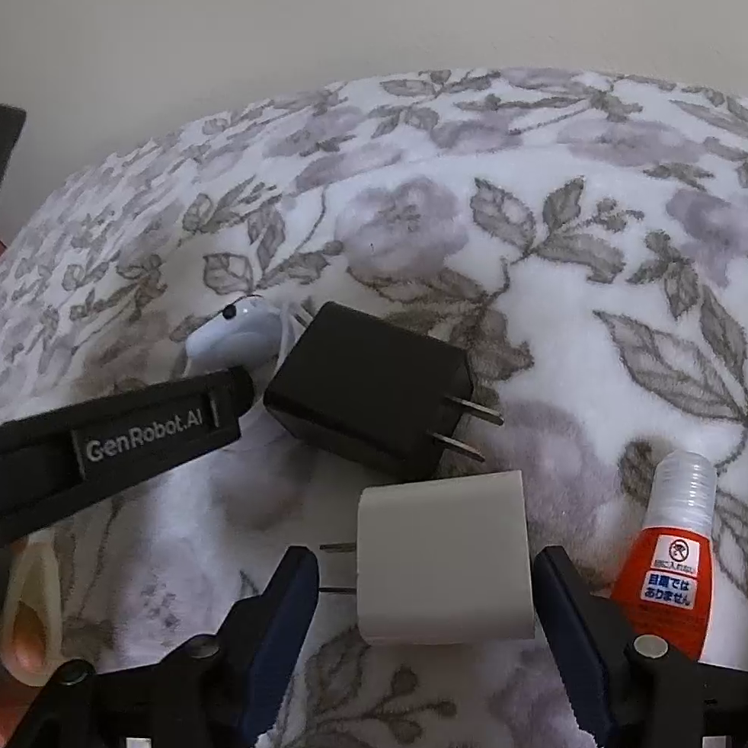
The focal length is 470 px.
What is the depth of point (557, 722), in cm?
10.3
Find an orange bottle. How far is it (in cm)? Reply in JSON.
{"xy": [664, 585], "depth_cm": 9.5}
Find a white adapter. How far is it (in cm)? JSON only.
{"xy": [444, 561], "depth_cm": 10.6}
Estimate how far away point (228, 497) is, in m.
0.159
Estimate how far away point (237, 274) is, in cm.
21.7
